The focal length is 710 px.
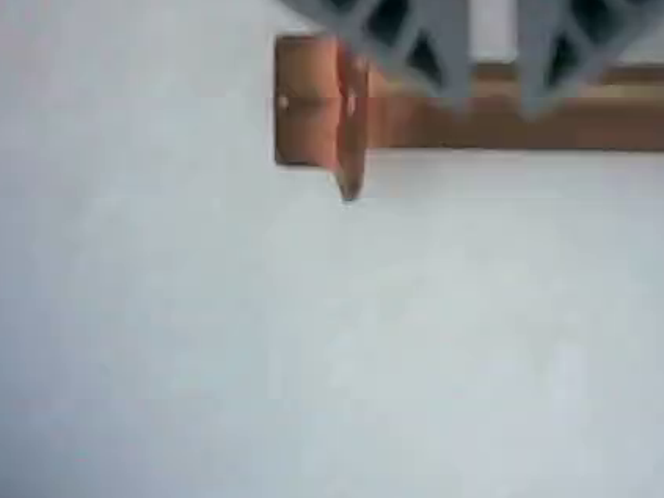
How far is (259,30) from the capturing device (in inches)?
8.94

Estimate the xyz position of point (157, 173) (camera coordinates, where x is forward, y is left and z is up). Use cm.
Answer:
(21.5, 5.4, 2.3)

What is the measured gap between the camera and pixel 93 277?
20.6 centimetres

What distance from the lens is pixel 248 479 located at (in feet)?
0.637

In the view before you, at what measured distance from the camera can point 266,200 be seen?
0.699 ft

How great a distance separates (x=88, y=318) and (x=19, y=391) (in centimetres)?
2.9

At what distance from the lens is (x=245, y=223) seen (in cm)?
21.0

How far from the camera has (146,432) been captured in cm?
19.7

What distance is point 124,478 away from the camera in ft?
0.639

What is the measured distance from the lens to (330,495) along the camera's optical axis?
0.193 meters

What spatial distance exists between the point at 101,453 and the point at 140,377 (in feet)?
0.076

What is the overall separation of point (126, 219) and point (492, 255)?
10.9 cm

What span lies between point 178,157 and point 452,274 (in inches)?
3.54

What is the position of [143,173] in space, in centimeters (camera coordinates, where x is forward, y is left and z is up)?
(21.5, 5.8, 2.3)

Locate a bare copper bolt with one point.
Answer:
[324,115]
